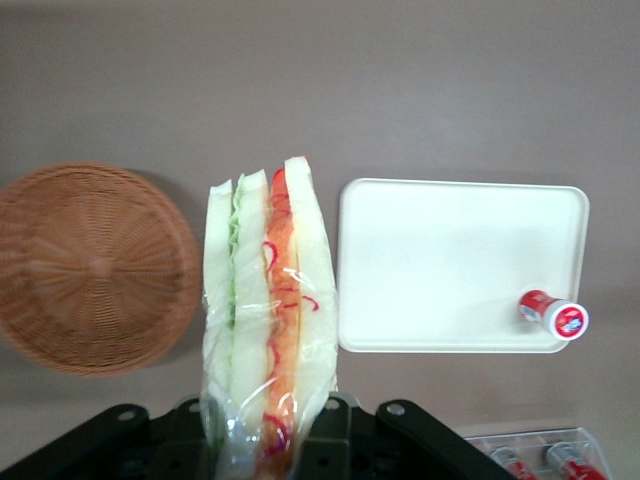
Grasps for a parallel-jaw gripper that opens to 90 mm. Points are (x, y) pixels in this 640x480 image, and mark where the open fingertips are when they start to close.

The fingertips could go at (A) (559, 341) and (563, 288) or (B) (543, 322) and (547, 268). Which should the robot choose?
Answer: A

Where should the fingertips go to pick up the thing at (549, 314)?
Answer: [[542, 337], [566, 292]]

